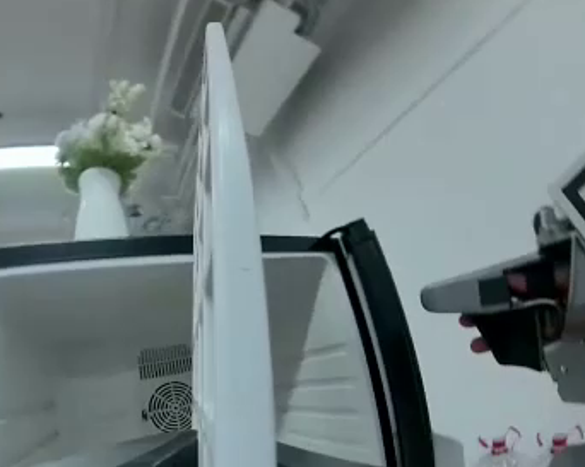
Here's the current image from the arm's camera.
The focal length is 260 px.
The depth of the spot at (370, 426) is twenty-five centimetres.
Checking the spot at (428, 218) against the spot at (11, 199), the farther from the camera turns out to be the spot at (11, 199).
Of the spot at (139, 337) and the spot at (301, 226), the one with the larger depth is the spot at (301, 226).
